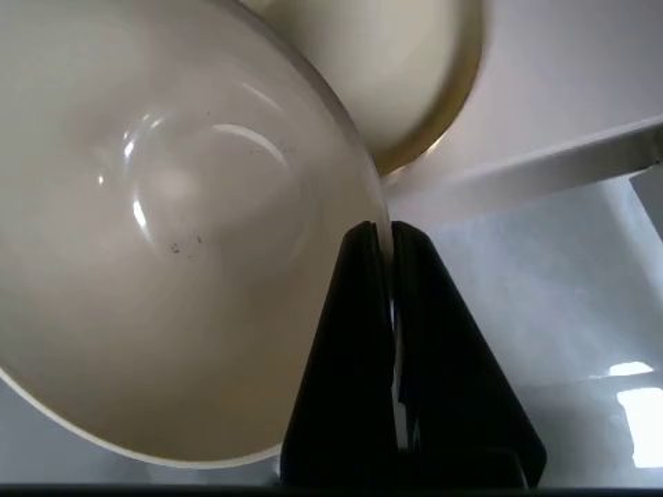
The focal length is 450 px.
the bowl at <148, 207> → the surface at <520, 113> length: 17.5 cm
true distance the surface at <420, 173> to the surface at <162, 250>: 12.9 cm
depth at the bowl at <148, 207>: 19.2 cm
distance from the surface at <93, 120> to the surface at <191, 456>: 12.8 cm
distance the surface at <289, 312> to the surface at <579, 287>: 51.8 cm
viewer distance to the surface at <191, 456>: 16.3 cm
